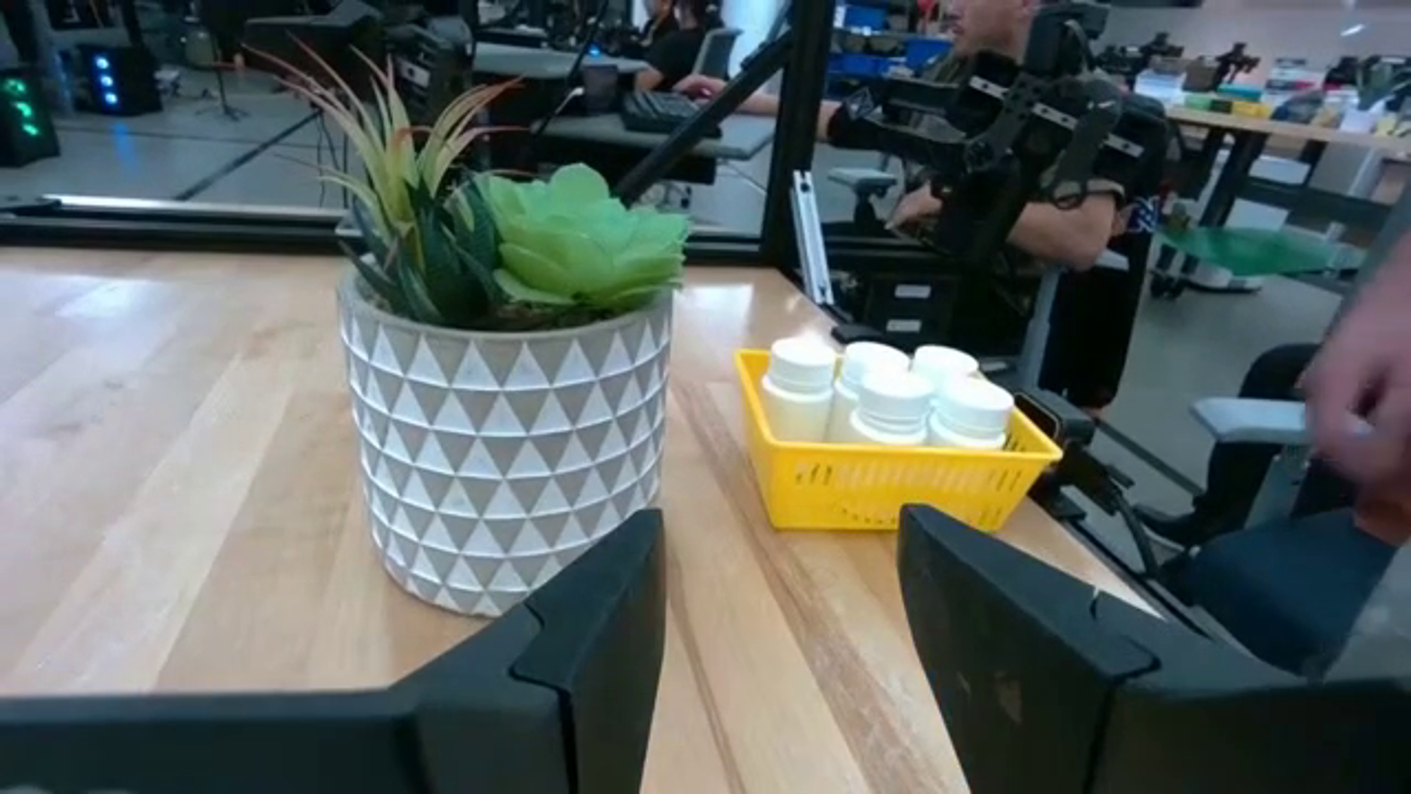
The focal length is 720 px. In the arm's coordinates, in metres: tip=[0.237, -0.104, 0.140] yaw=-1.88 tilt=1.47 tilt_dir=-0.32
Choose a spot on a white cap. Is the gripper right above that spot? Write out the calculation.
White cap: pixel (801, 356)
Spot straight below the gripper: below the picture
Error right in the picture ≈ 0.048 m
Error up in the picture ≈ 0.269 m
Picture right, in the arm's axes = (cos(yaw), sin(yaw)) = (cos(-1.88), sin(-1.88)) = (-0.304, -0.953)
Picture up, in the arm's axes = (-sin(yaw), cos(yaw)) = (0.953, -0.304)
Move = error right × picture right + error up × picture up = 0.048 × (-0.304, -0.953) + 0.269 × (0.953, -0.304) = (0.242, -0.128) m
Goal = tip + move = (0.237, -0.104) + (0.242, -0.128) = (0.479, -0.232) m
Length of the move = √(0.242² + (-0.128)²) = 0.274 m
Lined up (within 0.02 m)? 0.274 ≥ 0.02, so no
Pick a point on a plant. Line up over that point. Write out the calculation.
Plant: pixel (501, 254)
Spot straight below the gripper: below the picture
Error right in the picture ≈ -0.080 m
Error up in the picture ≈ 0.146 m
Picture right, in the arm's axes = (cos(yaw), sin(yaw)) = (cos(-1.88), sin(-1.88)) = (-0.304, -0.953)
Picture up, in the arm's axes = (-sin(yaw), cos(yaw)) = (0.953, -0.304)
Move = error right × picture right + error up × picture up = -0.080 × (-0.304, -0.953) + 0.146 × (0.953, -0.304) = (0.163, 0.032) m
Goal = tip + move = (0.237, -0.104) + (0.163, 0.032) = (0.400, -0.072) m
Length of the move = √(0.163² + 0.032²) = 0.166 m
Lined up before the move (within 0.02 m)? 0.166 ≥ 0.02, so no
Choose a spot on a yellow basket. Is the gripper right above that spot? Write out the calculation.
Yellow basket: pixel (834, 486)
Spot straight below the gripper: below the picture
Error right in the picture ≈ 0.066 m
Error up in the picture ≈ 0.209 m
Picture right, in the arm's axes = (cos(yaw), sin(yaw)) = (cos(-1.88), sin(-1.88)) = (-0.304, -0.953)
Picture up, in the arm's axes = (-sin(yaw), cos(yaw)) = (0.953, -0.304)
Move = error right × picture right + error up × picture up = 0.066 × (-0.304, -0.953) + 0.209 × (0.953, -0.304) = (0.179, -0.126) m
Goal = tip + move = (0.237, -0.104) + (0.179, -0.126) = (0.416, -0.230) m
Length of the move = √(0.179² + (-0.126)²) = 0.219 m
Lined up (within 0.02 m)? 0.219 ≥ 0.02, so no
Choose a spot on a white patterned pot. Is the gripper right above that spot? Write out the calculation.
White patterned pot: pixel (512, 420)
Spot straight below the gripper: below the picture
Error right in the picture ≈ -0.072 m
Error up in the picture ≈ 0.129 m
Picture right, in the arm's axes = (cos(yaw), sin(yaw)) = (cos(-1.88), sin(-1.88)) = (-0.304, -0.953)
Picture up, in the arm's axes = (-sin(yaw), cos(yaw)) = (0.953, -0.304)
Move = error right × picture right + error up × picture up = -0.072 × (-0.304, -0.953) + 0.129 × (0.953, -0.304) = (0.145, 0.029) m
Goal = tip + move = (0.237, -0.104) + (0.145, 0.029) = (0.382, -0.075) m
Length of the move = √(0.145² + 0.029²) = 0.148 m
Lined up (within 0.02 m)? 0.148 ≥ 0.02, so no
